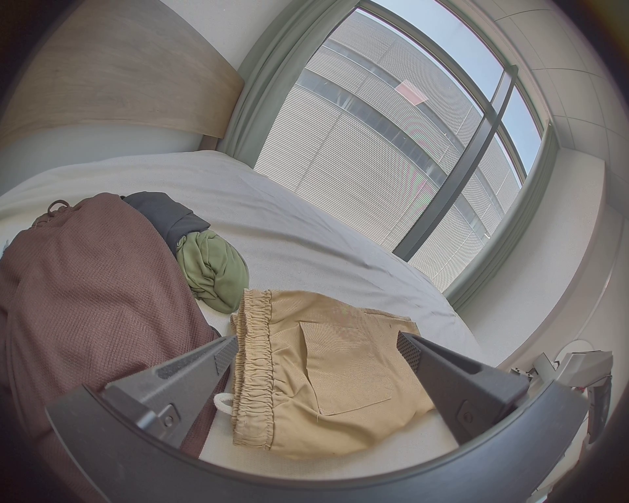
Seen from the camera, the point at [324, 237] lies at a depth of 63.4 cm.
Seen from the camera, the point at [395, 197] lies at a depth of 120.6 cm.
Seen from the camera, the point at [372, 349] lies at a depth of 24.3 cm.
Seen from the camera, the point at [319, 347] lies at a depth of 20.0 cm.
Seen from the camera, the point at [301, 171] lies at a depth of 109.8 cm.
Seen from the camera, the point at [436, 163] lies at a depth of 109.2 cm.
